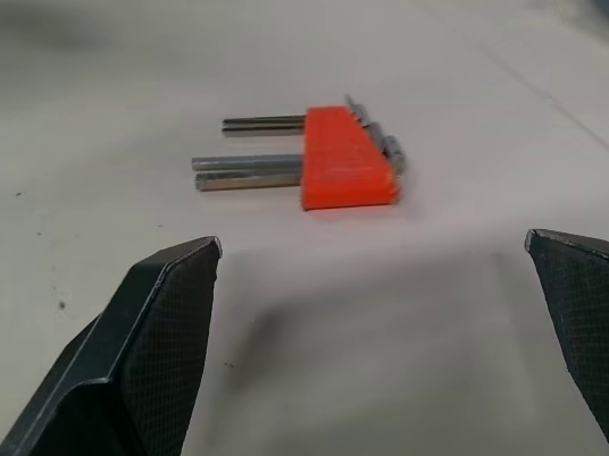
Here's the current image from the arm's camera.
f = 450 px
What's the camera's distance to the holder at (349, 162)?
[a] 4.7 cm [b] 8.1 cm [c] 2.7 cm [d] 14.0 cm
[d]
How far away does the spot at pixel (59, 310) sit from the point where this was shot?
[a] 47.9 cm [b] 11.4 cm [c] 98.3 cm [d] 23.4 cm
[b]
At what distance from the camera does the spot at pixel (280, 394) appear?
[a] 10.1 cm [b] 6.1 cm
[a]
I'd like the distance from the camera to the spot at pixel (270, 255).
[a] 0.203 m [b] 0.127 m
[b]
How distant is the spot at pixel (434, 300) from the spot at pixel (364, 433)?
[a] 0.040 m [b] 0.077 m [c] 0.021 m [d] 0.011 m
[a]
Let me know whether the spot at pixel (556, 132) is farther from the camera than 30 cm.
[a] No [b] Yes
[a]
